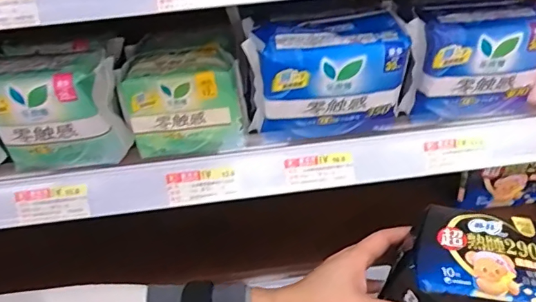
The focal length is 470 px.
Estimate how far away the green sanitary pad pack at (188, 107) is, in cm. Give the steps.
Edge pixels: (122, 111), (238, 92)
True span ~ 11.4 cm
Span in the image = sqrt((238 - 122)**2 + (111 - 92)**2) = 118 px
Distance from the camera = focal length * true span / span in the image = 470 * 11.4 / 118 = 45.4 cm
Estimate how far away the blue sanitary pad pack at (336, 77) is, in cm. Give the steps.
Edge pixels: (241, 45), (411, 45)
True span ~ 15.2 cm
Span in the image = 411 - 241 = 170 px
Distance from the camera = focal length * true span / span in the image = 470 * 15.2 / 170 = 42.0 cm
